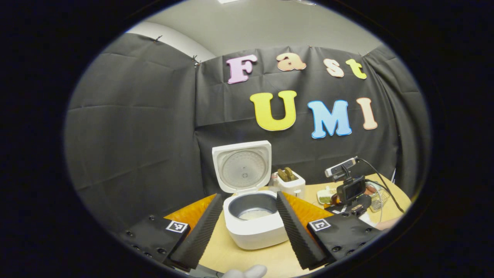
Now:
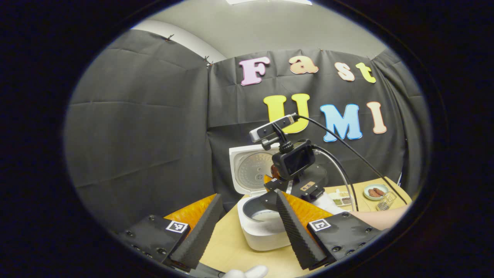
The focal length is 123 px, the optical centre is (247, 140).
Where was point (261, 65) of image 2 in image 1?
[248, 63]
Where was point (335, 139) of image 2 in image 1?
[323, 135]
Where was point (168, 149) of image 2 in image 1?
[157, 150]
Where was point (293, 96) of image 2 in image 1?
[280, 93]
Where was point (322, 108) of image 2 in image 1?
[309, 104]
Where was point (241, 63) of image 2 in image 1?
[228, 61]
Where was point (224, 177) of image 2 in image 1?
[213, 176]
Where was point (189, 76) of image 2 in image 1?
[176, 76]
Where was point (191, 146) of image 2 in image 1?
[179, 145]
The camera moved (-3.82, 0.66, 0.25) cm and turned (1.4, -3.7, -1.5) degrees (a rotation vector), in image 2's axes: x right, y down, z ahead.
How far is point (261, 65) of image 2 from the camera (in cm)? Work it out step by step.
Same point in image 1: (248, 63)
Lens distortion: too large to triangulate
Depth by eye: about 93.3 cm
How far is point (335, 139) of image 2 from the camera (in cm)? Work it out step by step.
Same point in image 1: (323, 135)
Lens distortion: too large to triangulate
Depth by eye: about 77.9 cm
